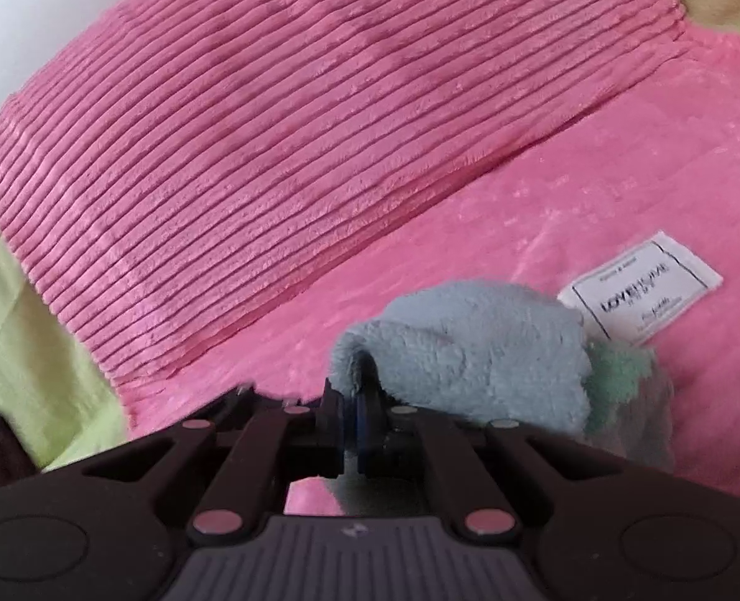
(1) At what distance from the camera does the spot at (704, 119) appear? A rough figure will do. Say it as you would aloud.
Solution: thirty-three centimetres
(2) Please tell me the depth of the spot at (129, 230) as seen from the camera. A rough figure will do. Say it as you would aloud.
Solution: forty-nine centimetres
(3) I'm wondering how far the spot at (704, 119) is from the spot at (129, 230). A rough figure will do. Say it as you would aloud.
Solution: fifty-nine centimetres
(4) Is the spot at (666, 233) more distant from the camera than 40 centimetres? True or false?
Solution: false
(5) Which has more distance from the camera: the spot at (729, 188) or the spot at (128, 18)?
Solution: the spot at (128, 18)
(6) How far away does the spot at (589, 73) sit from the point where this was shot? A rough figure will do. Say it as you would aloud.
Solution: forty-six centimetres
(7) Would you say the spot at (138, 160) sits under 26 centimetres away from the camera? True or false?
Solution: false
